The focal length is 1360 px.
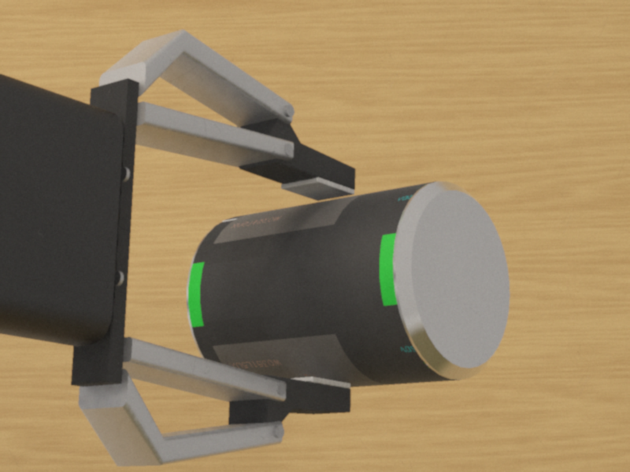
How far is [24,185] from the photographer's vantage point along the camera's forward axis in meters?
0.40

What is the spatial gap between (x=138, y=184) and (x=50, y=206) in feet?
4.09

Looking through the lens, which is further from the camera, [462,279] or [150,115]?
[462,279]

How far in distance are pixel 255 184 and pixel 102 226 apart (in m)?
1.22

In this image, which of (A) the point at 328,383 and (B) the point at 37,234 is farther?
(A) the point at 328,383

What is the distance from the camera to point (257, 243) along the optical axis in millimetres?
526

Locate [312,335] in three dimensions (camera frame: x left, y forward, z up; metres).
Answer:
(0.001, 0.504, -0.037)

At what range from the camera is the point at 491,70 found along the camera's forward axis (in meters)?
1.70

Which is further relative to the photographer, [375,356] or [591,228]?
[591,228]

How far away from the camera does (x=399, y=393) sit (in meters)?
1.55

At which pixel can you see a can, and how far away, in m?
(354, 289), 0.488 m

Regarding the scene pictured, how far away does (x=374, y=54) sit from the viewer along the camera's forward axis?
171.0cm

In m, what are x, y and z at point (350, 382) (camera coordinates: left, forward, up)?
(-0.014, 0.519, -0.056)

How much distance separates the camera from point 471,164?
1.66m

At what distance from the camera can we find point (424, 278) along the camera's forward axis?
48.3 centimetres

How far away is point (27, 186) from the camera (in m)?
0.40

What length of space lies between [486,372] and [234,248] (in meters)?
1.07

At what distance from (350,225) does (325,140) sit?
1.17 m
